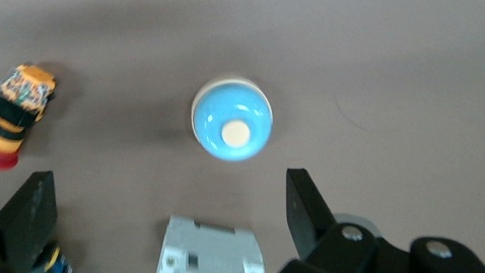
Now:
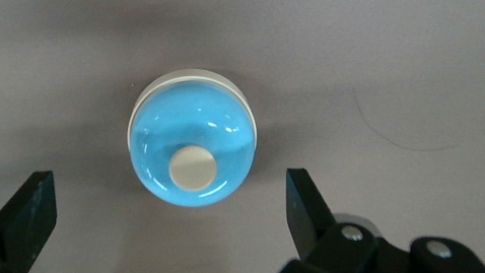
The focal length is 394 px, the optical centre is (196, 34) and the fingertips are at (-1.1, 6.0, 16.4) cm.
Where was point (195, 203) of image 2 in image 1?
[235, 158]
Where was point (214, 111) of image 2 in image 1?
[247, 101]
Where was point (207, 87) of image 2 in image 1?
[243, 87]
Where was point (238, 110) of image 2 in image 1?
[262, 101]
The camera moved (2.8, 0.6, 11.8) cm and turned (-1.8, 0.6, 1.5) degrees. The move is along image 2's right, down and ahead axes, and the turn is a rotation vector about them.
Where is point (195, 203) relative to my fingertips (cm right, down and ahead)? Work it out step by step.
Match in image 1: (235, 158)
Lens distortion: small
With the camera's turn undone = (235, 158) rotated by (1.8, -0.6, -1.5) degrees = (234, 143)
Shift in y = 143 - 203 = -60 px
Pixels from centre = 143 - 34 = 109 px
Depth = (focal length × move down - pixels from centre × move ahead) / shift = (394 × 0.6 - 109 × 11.8) / (-60) = (236.4 - 1286.2) / (-60) = -1049.8 / (-60) = 17.5 cm
Right of the camera = (x - centre x) × depth / focal length = (195 - 196) × 17.5 / 394 = 0.0 cm
Down from the camera = (y - centre y) × depth / focal length = (203 - 34) × 17.5 / 394 = 7.5 cm
Offset = (right, down, depth) - fingertips = (0.0, 7.5, 17.5) - (-1.1, 6.0, 16.4) = (1.1, 1.5, 1.1) cm
Would the fingertips close on that exact spot? maybe
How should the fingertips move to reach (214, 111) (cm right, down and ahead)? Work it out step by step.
Match in image 1: (247, 101)
Lens distortion: small
With the camera's turn undone = (247, 101) rotated by (1.8, -0.6, -1.5) degrees = (244, 87)
Shift in x = 244 - 214 = 30 px
Pixels from centre = 244 - 196 = 48 px
Depth = (focal length × move right - pixels from centre × move ahead) / shift = (394 × 2.8 - 48 × 11.8) / 30 = (1103.2 - 566.4) / 30 = 536.8 / 30 = 17.9 cm
Right of the camera = (x - centre x) × depth / focal length = (214 - 196) × 17.9 / 394 = 0.8 cm
Down from the camera = (y - centre y) × depth / focal length = (111 - 34) × 17.9 / 394 = 3.5 cm
Offset = (right, down, depth) - fingertips = (0.8, 3.5, 17.9) - (-1.1, 6.0, 16.4) = (1.9, -2.5, 1.5) cm
Would the fingertips close on that exact spot? no
